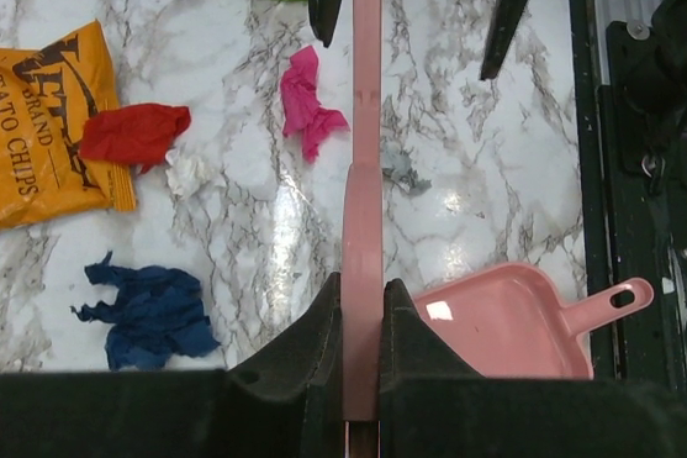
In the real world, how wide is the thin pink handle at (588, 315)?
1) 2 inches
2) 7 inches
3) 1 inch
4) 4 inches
3
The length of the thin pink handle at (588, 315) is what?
3 inches
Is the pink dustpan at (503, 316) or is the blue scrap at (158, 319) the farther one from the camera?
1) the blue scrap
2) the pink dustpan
2
